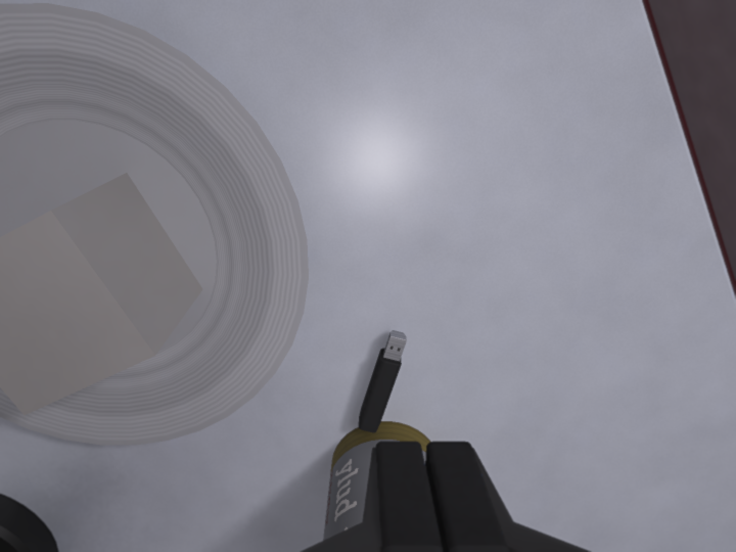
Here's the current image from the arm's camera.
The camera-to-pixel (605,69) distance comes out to 23cm.
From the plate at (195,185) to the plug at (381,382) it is 12cm.
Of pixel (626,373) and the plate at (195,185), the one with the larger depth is pixel (626,373).
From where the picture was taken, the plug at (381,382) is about 27cm away.
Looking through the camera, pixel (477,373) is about 28cm away.
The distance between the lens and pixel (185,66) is 22cm.
